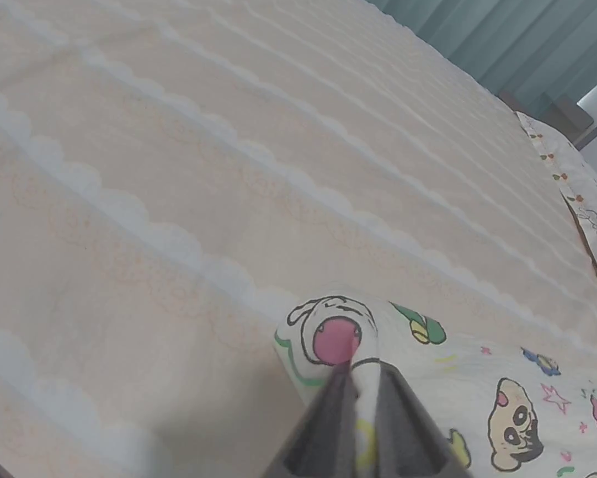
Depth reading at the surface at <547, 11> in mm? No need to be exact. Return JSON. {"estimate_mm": 725}
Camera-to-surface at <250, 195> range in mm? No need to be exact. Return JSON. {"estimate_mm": 157}
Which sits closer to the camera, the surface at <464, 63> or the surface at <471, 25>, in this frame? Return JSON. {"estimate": "surface at <471, 25>"}
